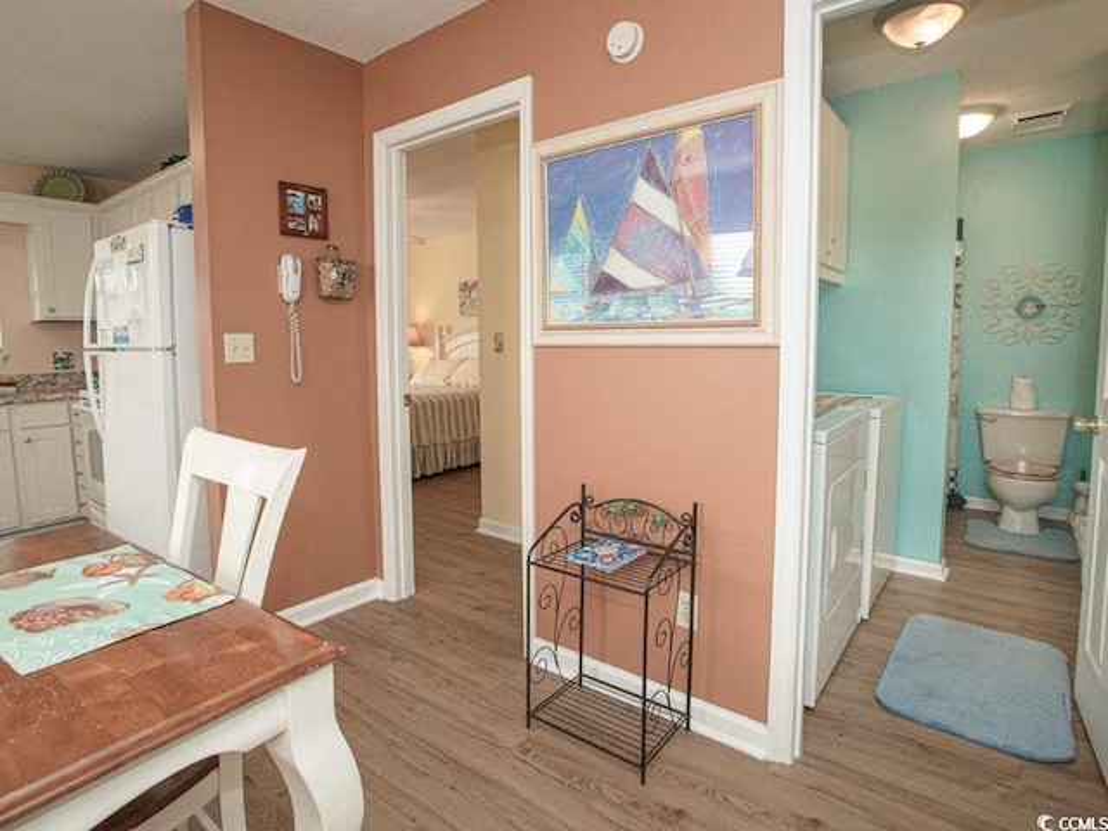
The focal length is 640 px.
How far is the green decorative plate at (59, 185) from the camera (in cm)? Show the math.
Endpoints: (34, 183), (86, 189)
Physical size ≈ 36.3 cm
Size in the image = sqrt((86 - 34)^2 + (189 - 183)^2) = 52 px
Depth = focal length * physical size / size in the image = 640 * 36.3 / 52 = 446.8 cm
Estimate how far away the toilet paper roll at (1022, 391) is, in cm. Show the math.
Endpoints: (1022, 376), (1022, 410)
Physical size ≈ 21.6 cm
Size in the image = 410 - 376 = 34 px
Depth = focal length * physical size / size in the image = 640 * 21.6 / 34 = 406.6 cm
